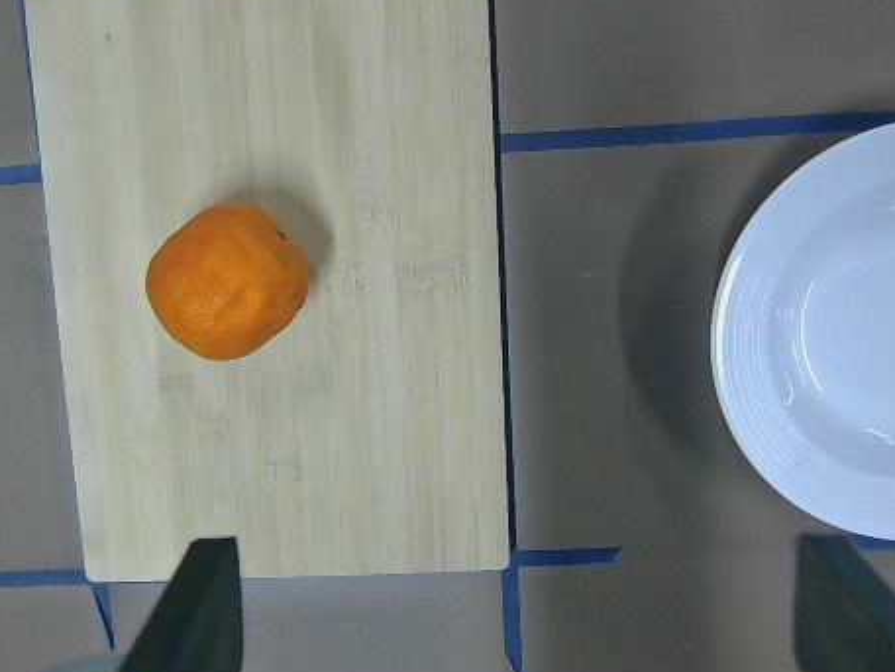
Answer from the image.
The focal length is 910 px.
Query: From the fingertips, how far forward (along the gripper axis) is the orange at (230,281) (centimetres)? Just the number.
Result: 25.9
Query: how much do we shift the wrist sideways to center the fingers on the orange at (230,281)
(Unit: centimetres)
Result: left by 11.0
